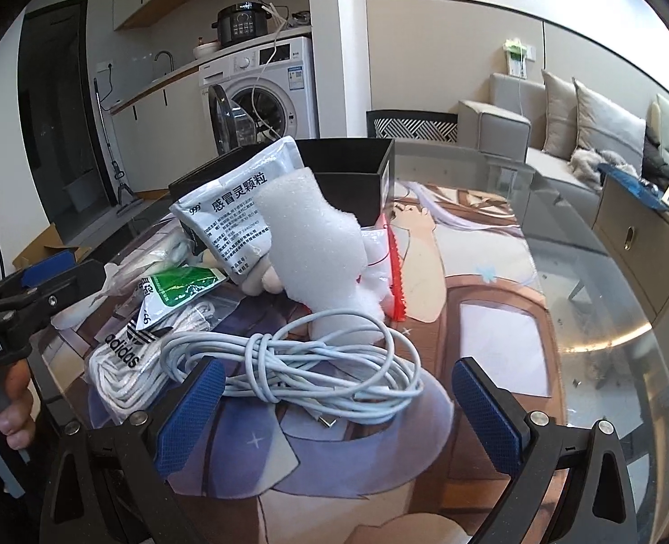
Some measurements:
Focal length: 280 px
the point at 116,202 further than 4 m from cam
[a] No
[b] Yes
a
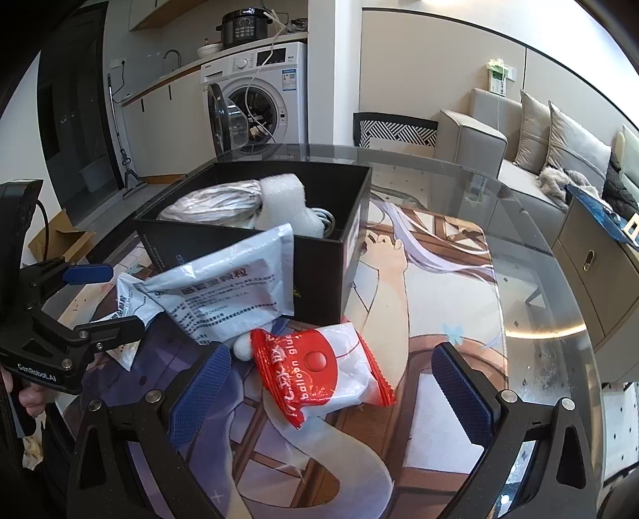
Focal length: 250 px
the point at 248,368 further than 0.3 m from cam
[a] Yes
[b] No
b
